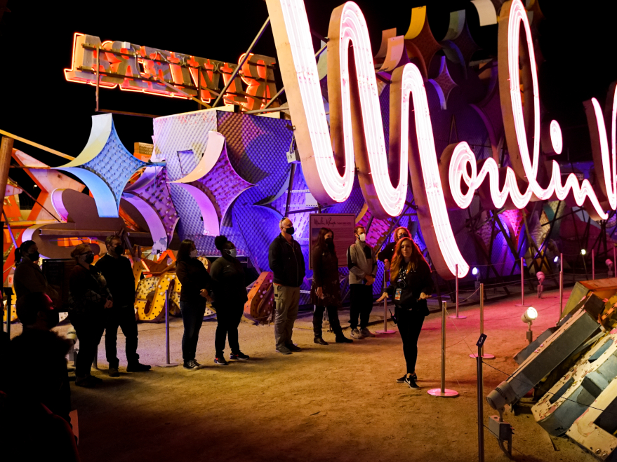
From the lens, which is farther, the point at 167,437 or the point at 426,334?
the point at 426,334

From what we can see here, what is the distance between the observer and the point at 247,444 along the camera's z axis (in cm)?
624

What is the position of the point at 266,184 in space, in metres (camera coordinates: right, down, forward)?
(-1.01, -1.12, 16.46)

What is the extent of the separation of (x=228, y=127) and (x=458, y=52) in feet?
24.5

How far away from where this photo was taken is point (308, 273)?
1578cm

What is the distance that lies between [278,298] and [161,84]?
13.7 m

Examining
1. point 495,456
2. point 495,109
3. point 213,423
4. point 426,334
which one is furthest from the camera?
point 495,109

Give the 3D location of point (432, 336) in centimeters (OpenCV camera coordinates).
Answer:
(219, 185, 1217)

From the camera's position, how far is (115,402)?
7782 millimetres

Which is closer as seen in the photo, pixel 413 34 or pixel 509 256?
pixel 413 34

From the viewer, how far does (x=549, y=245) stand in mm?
22982

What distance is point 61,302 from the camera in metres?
10.8

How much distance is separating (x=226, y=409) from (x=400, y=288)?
96.1 inches

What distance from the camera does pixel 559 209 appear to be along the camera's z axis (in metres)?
21.1

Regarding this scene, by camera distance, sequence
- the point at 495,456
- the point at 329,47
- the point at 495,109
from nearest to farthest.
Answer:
1. the point at 495,456
2. the point at 329,47
3. the point at 495,109

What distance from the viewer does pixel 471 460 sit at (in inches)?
226

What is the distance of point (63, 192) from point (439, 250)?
9710 millimetres

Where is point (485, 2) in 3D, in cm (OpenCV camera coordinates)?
(514, -666, 1971)

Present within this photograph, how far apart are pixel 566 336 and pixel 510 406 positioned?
37.4 inches

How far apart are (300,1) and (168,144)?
8520 mm

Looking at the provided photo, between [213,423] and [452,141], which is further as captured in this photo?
[452,141]

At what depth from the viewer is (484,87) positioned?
20.1 meters

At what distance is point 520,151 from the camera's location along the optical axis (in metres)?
13.9
